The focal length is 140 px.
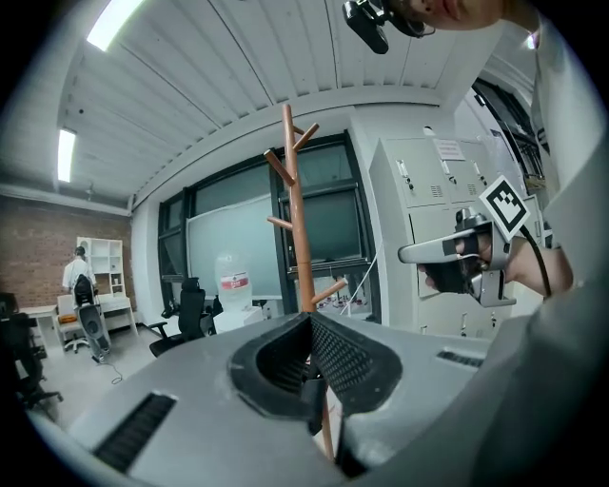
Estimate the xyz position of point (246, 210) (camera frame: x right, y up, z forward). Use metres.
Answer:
(-0.767, 0.407, 1.756)

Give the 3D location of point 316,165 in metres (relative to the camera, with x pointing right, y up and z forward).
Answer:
(0.126, 0.963, 1.686)

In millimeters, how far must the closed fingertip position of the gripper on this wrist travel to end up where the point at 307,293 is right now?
213

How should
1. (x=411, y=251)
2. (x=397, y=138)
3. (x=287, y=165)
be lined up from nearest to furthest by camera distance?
(x=411, y=251) < (x=287, y=165) < (x=397, y=138)

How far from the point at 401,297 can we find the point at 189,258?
2.722 metres

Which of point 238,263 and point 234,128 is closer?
point 238,263

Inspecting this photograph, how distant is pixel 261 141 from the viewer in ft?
4.837

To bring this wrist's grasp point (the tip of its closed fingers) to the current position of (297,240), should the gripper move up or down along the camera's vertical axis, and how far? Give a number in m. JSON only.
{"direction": "up", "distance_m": 0.058}

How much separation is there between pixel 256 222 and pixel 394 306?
65.34 inches

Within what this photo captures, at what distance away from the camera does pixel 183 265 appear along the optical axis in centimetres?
185.0

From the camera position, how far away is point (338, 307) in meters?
1.721

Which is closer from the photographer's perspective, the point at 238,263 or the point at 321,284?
the point at 238,263

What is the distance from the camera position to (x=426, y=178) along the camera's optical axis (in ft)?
2.022

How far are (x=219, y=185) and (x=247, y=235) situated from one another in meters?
1.058

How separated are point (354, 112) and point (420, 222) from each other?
1372 mm

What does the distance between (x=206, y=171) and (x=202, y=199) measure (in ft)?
1.647

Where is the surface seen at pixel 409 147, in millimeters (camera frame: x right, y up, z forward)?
(602, 551, 642)

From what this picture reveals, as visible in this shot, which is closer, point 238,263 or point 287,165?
point 287,165

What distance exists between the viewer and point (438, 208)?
0.597 metres

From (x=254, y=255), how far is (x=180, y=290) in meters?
1.807

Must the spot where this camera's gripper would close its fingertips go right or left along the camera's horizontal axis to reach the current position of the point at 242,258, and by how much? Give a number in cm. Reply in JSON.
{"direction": "left", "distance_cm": 51.2}

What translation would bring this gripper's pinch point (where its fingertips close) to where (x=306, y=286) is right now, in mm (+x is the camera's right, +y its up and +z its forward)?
(-7, -47, 205)

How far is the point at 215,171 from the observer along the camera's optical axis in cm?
184.6

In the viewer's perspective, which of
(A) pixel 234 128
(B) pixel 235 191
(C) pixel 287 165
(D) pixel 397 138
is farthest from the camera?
(B) pixel 235 191

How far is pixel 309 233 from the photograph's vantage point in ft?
5.327

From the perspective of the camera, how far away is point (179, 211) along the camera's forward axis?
2148 millimetres

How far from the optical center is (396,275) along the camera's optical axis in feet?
2.740
